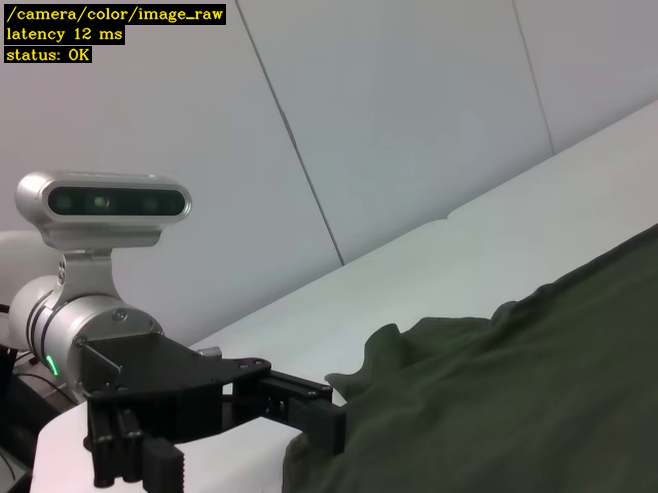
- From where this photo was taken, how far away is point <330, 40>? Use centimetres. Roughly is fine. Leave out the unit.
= 83
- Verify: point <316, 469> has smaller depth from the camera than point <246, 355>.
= yes
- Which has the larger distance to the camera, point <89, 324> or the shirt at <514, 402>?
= shirt at <514, 402>
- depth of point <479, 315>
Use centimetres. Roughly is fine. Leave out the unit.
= 59
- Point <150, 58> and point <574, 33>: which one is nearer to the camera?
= point <150, 58>
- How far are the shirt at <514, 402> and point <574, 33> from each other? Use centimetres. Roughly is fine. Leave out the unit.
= 71
